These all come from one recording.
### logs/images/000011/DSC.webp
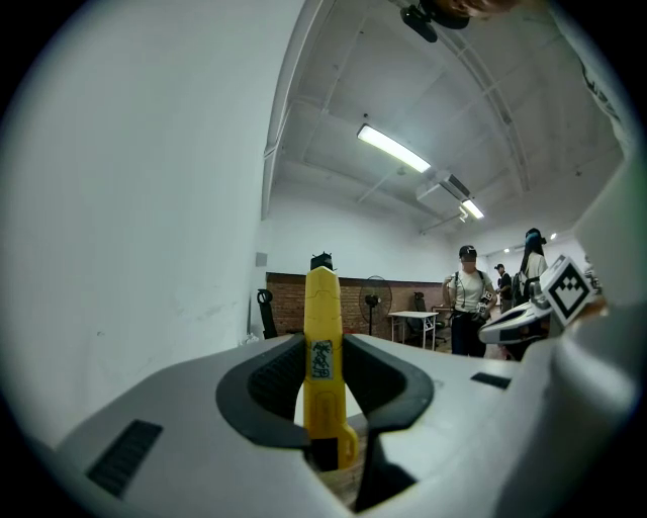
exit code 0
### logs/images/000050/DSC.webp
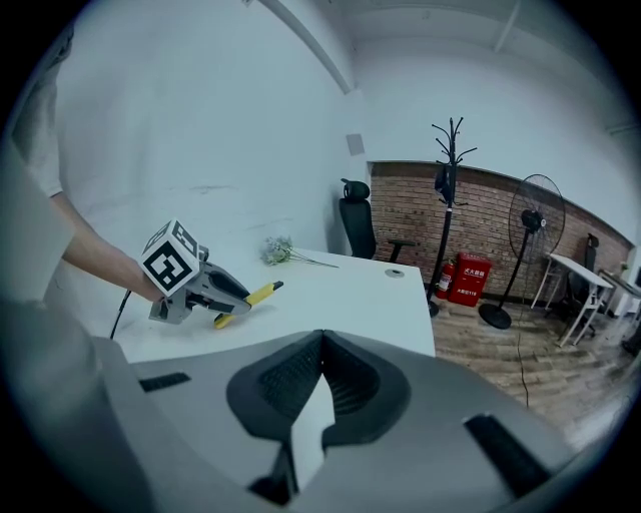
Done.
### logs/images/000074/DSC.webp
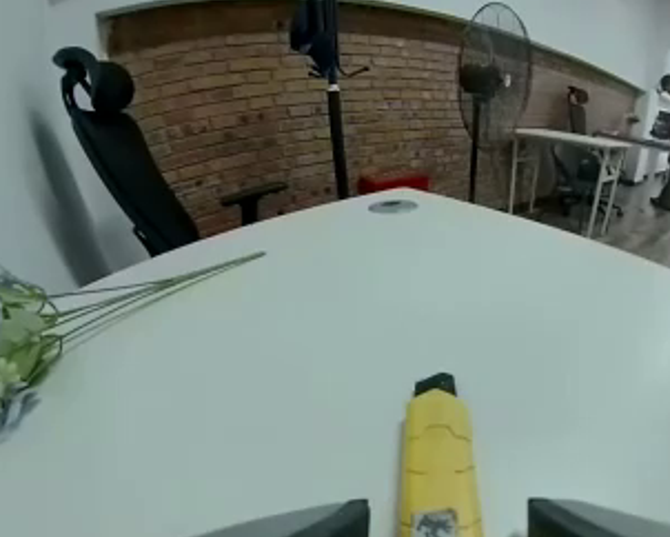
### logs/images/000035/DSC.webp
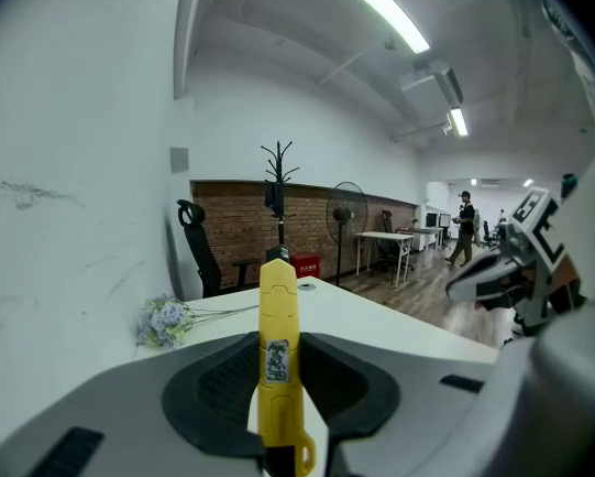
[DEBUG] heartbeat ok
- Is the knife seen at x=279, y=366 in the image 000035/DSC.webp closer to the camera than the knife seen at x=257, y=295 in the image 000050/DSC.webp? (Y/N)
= Y
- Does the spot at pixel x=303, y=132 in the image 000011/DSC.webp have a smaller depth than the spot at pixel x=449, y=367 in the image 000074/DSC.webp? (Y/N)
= N
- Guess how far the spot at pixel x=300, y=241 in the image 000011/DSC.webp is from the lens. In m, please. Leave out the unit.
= 2.53
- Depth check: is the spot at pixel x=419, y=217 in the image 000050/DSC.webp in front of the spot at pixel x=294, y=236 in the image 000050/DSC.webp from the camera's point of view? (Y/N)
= N
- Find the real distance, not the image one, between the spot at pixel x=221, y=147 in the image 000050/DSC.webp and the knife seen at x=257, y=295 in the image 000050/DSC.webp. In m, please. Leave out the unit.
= 0.49
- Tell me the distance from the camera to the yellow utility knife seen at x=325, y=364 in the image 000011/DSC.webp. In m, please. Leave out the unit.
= 0.09
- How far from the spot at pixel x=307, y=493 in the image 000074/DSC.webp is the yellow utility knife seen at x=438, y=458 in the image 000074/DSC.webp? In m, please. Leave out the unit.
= 0.06
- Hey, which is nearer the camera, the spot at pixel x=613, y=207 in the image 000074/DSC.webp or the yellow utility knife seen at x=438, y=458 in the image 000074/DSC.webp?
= yellow utility knife seen at x=438, y=458 in the image 000074/DSC.webp
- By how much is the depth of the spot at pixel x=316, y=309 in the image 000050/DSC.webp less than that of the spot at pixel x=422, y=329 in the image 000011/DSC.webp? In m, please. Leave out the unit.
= 2.44
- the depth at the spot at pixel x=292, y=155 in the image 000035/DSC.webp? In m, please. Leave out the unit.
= 1.97
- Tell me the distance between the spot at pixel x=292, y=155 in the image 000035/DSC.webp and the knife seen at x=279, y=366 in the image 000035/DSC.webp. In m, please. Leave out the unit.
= 2.19
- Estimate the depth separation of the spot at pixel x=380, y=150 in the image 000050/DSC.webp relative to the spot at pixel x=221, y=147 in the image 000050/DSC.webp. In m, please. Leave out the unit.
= 0.98
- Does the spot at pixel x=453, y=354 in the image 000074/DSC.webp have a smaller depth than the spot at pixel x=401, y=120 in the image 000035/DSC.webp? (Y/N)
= Y
